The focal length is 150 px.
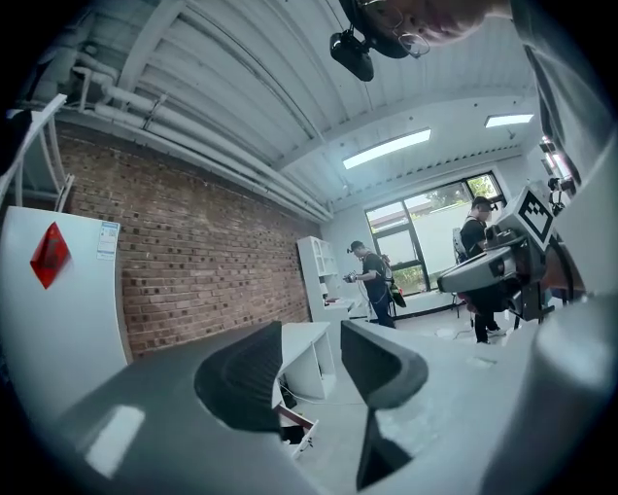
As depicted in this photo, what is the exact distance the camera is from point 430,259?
2.588 meters

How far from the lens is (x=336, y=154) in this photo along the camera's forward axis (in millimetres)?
1920

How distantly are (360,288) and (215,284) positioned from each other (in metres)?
2.534

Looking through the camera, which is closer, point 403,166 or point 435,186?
point 403,166

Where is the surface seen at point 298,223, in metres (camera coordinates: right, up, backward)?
(-0.191, 0.457, -2.713)

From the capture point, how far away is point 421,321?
2.129m

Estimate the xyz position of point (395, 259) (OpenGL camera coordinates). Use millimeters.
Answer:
(1956, -261, -2996)

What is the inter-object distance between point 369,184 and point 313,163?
150.8cm

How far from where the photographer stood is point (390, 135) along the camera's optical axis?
161.5 cm

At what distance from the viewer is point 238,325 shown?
3.861ft

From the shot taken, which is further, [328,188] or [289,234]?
[328,188]

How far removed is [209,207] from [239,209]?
14.85 inches

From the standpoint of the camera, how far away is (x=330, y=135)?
146.1 centimetres

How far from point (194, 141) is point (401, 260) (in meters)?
3.848

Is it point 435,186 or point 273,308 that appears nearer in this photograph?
point 273,308

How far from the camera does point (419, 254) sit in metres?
2.707

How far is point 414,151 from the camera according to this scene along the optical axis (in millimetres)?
1916
